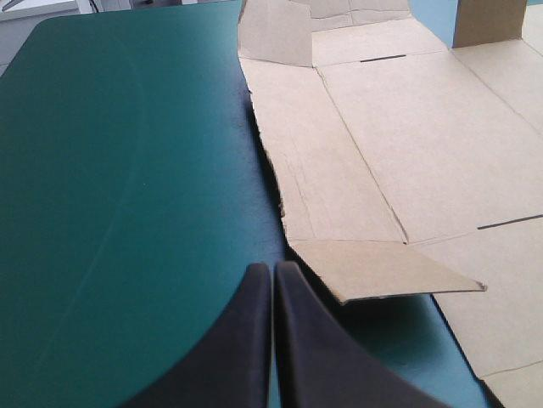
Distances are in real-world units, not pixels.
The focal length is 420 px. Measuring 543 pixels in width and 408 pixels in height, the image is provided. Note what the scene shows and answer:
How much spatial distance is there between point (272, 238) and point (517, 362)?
18.4cm

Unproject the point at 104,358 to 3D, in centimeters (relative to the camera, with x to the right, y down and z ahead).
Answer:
(-10.9, 11.7, 28.3)

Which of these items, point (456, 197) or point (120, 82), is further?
point (120, 82)

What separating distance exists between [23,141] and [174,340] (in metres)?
0.306

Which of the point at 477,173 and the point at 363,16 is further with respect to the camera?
the point at 363,16

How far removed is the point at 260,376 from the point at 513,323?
11.01 inches

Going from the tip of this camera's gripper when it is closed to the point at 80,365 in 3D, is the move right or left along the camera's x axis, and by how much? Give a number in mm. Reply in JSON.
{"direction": "left", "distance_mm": 126}

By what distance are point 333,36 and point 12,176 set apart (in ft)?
1.442

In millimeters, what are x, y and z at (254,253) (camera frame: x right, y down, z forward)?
(-11, 57, 335)

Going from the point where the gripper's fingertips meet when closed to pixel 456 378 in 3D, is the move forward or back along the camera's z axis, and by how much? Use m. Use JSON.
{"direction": "forward", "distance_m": 0.139}

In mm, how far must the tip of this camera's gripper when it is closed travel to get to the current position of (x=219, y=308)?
196

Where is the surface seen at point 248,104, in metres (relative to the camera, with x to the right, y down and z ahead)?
(-0.023, -0.093, 0.492)

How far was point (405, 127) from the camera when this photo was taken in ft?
1.452

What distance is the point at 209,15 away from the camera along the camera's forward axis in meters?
0.672

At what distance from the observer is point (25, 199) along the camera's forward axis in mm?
396

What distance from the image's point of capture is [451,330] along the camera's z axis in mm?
283

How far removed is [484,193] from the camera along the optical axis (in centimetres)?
36.9

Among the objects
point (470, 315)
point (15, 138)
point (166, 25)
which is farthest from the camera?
point (166, 25)

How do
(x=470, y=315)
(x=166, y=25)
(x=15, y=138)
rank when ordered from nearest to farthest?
(x=470, y=315) < (x=15, y=138) < (x=166, y=25)

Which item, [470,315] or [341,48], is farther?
[341,48]

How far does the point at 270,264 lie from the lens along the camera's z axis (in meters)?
0.327

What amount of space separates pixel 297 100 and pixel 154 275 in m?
0.261

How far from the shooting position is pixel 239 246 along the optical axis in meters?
0.342

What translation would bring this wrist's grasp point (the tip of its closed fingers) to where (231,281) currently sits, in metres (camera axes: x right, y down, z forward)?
(-0.030, 0.043, 0.198)

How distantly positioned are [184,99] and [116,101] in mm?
83

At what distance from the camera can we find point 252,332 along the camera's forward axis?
0.081 m

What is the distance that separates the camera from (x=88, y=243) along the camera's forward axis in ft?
1.159
